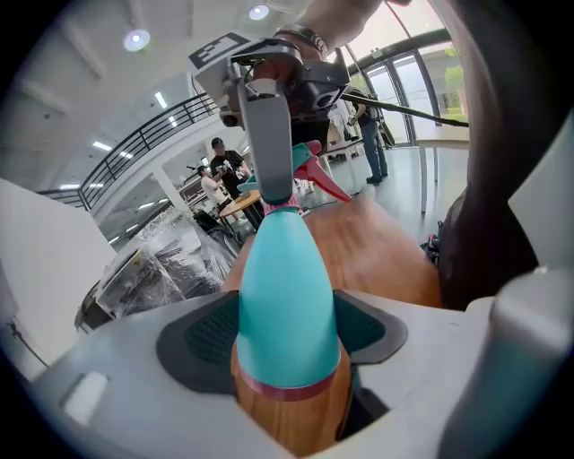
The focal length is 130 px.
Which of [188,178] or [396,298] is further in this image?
[188,178]

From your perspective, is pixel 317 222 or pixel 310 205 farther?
pixel 310 205

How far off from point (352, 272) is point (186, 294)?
1.954 ft

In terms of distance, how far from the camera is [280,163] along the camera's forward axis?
8.1cm

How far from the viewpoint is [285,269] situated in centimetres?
7.7

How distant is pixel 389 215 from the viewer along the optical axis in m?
0.36

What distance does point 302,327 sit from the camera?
0.06m

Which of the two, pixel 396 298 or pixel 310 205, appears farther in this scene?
pixel 310 205

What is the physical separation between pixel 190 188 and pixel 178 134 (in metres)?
1.50

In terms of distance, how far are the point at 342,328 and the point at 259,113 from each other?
0.14 meters

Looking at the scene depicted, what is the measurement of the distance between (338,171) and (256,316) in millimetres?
3685

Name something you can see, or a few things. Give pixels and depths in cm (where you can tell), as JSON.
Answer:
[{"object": "spray bottle", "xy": [284, 297], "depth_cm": 6.9}, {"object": "pink band", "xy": [287, 393]}]

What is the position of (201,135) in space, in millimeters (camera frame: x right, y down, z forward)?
(-2042, -2154, 2603)

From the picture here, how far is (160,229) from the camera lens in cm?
40.3

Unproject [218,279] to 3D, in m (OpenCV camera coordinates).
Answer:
(-0.314, 0.250, 0.566)

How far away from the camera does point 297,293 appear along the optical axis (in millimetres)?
70

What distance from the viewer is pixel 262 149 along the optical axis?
76 millimetres

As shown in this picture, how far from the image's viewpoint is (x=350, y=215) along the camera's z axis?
1.477 feet
